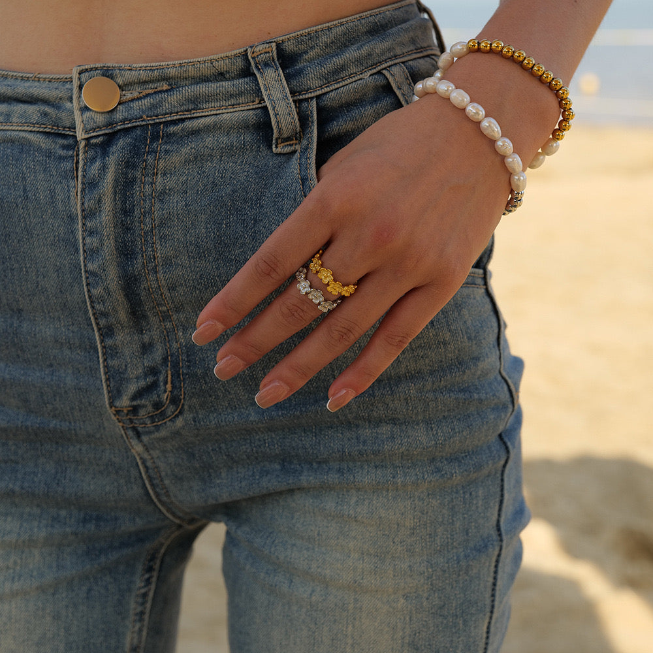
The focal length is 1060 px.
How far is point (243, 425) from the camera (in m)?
0.54
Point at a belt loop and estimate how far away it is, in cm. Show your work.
Location: (276, 98)
Edges: (260, 43), (292, 151)
Size in pixels = √((292 − 260)² + (151 − 43)²) = 113 px
Real size ≈ 5.4 cm
Depth = focal length × real size / size in pixels = 1060 × 5.4 / 113 = 50.7 cm
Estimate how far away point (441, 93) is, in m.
0.49
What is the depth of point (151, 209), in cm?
50.6
